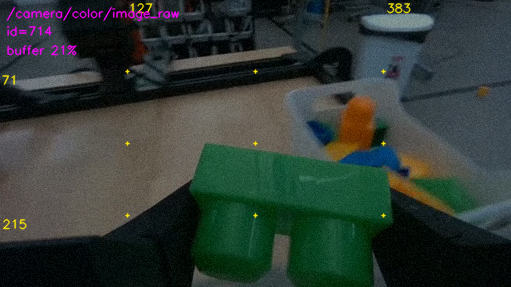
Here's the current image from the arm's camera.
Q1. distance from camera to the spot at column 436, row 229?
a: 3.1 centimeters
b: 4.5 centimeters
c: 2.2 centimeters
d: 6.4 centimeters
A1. d

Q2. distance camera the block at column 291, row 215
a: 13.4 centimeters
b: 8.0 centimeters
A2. b

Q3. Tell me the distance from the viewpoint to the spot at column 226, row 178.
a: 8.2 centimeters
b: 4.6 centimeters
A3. a

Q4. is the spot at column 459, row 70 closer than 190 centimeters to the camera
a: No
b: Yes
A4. a

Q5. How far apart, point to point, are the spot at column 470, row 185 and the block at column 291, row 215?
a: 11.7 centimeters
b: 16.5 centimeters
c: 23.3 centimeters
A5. c

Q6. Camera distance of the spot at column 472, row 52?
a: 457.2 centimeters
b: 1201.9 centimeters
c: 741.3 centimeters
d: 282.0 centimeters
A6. d

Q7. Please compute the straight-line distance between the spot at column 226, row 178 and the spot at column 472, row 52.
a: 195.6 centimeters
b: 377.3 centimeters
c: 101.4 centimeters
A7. b

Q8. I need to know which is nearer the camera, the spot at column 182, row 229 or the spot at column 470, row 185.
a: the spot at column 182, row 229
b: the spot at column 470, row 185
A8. a

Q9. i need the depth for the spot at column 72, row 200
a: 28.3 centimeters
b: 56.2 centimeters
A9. a

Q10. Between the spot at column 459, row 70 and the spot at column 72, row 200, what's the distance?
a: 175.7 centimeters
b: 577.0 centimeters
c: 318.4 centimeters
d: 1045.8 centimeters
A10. c

